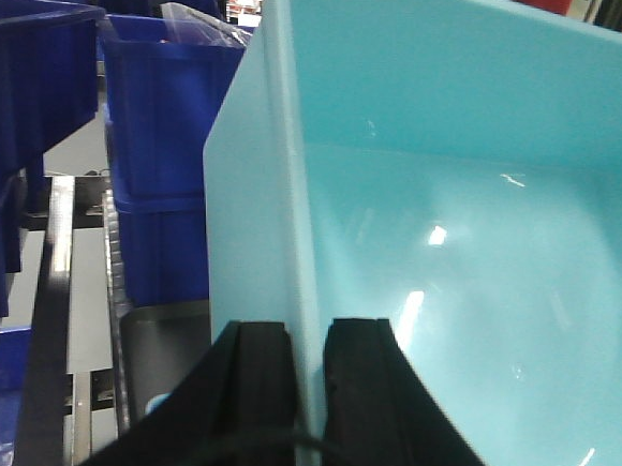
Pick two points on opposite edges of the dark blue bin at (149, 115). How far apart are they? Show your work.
True size ≈ 17.1 cm
Edges: (127, 192), (171, 43)
Size in pixels = sqrt((171 - 127)^2 + (192 - 43)^2) = 155 px
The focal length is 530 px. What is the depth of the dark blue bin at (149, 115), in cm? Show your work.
Distance from the camera = focal length * true size / size in pixels = 530 * 17.1 / 155 = 58.5 cm
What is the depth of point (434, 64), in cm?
25.4
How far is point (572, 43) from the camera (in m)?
0.255
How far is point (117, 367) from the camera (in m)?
0.674
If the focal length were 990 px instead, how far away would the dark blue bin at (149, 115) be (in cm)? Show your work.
Distance from the camera = focal length * true size / size in pixels = 990 * 17.1 / 155 = 109.2 cm
